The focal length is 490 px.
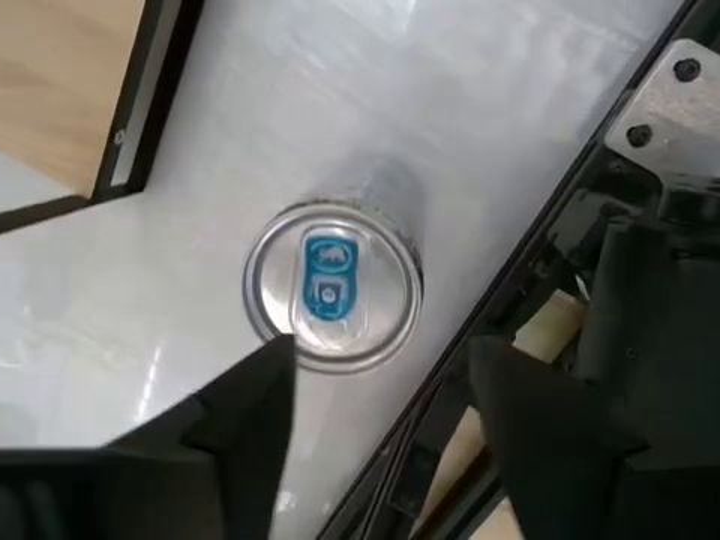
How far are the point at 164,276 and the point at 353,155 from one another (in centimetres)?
13.8

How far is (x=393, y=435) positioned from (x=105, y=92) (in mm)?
243

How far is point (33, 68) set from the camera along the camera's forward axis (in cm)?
21.8

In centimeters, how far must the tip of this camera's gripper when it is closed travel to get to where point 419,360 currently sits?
18.3

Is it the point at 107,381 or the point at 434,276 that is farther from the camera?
the point at 107,381

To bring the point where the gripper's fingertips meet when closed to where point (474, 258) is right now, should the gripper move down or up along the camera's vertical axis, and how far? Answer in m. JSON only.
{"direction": "up", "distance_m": 0.025}

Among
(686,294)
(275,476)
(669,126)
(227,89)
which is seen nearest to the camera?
(275,476)

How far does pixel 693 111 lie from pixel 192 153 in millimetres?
240

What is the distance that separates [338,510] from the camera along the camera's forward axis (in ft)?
1.077

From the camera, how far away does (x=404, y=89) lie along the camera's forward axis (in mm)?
243

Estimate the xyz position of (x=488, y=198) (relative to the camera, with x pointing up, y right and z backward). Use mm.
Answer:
(37, 66, -254)

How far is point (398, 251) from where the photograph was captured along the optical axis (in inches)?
5.19

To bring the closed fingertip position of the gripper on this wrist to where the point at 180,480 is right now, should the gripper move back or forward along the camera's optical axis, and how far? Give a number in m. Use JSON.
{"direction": "back", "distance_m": 0.062}

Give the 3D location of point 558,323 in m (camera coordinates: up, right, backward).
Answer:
(-0.029, 0.107, -0.266)

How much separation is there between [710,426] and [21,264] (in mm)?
357

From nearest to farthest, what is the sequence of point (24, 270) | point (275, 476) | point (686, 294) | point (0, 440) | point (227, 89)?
point (275, 476), point (686, 294), point (227, 89), point (24, 270), point (0, 440)

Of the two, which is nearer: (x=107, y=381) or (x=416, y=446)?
(x=416, y=446)

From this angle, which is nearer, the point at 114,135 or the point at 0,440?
the point at 114,135

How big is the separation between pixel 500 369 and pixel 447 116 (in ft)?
0.598

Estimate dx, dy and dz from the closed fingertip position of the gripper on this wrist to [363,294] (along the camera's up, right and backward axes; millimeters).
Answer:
(12, -6, -25)

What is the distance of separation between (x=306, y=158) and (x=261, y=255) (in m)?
0.136

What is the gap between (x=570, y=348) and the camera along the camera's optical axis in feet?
0.872

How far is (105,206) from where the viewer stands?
0.283 m

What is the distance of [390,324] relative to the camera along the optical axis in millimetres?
136

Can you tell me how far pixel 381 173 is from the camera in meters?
0.257

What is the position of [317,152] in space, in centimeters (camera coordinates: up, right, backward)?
(6.3, -2.3, -25.8)

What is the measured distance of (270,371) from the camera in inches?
3.26
